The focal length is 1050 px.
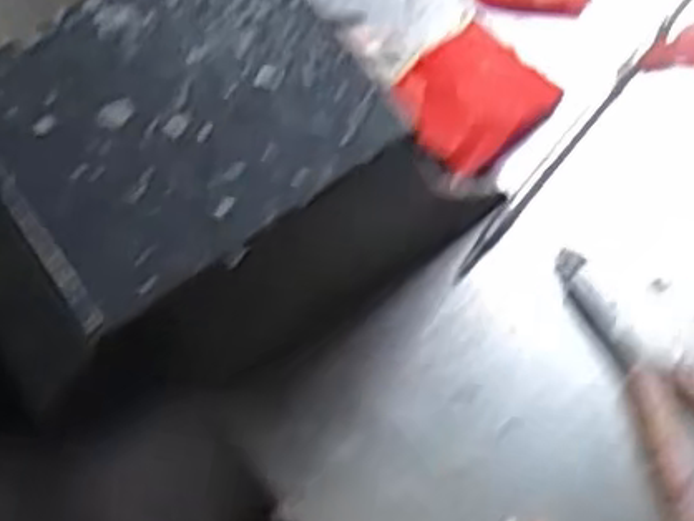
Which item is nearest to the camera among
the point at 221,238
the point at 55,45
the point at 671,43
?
the point at 221,238

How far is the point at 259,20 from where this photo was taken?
0.270 m

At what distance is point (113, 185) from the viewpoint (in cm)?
25.6

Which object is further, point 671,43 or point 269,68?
point 671,43

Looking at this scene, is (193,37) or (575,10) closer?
(193,37)

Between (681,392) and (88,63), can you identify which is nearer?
(88,63)

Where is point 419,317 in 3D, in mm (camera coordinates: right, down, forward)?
(22, 18, 323)

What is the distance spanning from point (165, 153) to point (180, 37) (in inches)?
1.27

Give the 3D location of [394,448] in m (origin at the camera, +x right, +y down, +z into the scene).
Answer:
(0.014, 0.056, 0.314)

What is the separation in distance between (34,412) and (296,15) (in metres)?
0.281

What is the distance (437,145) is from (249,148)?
9.4 cm

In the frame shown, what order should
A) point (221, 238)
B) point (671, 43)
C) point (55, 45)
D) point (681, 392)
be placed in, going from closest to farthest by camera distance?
1. point (221, 238)
2. point (55, 45)
3. point (681, 392)
4. point (671, 43)

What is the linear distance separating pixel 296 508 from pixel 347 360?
0.046 meters

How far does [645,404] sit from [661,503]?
0.028 meters

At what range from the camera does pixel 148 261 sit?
0.816 feet

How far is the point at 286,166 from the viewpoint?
0.254 meters

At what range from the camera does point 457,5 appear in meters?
0.373

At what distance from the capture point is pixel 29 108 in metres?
0.266

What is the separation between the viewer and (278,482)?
1.028 feet

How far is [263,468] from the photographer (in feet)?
1.040

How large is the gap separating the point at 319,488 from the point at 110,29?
142 mm

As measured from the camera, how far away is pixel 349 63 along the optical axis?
26.4 cm

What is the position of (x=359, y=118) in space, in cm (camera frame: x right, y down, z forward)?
(0.3, -3.5, 25.6)
